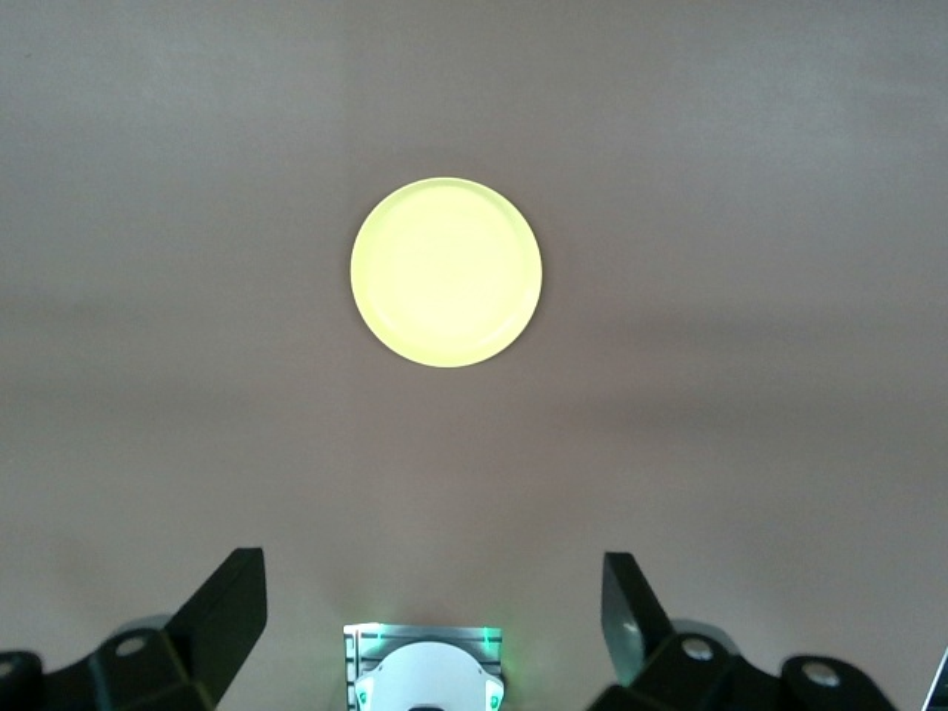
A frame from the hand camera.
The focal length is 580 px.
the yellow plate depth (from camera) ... 56.5 cm
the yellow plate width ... 18.4 cm
